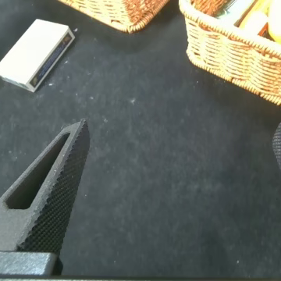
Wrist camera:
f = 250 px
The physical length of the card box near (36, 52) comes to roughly 10 centimeters.
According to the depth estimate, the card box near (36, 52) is 32 centimeters from the camera.
